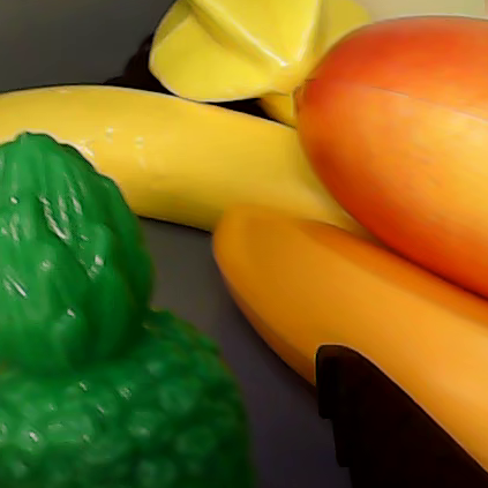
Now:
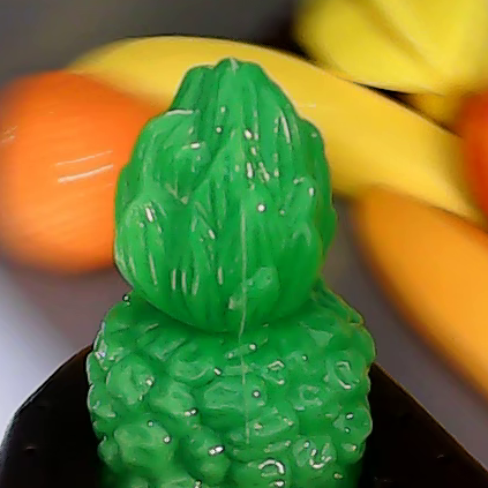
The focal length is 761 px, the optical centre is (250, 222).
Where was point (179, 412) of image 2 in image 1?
moved
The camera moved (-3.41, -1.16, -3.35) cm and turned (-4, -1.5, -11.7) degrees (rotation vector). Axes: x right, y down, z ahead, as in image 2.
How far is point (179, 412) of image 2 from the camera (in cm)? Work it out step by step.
Match in image 1: it moved, so can't triangulate
Depth by eye ~ 9.2 cm
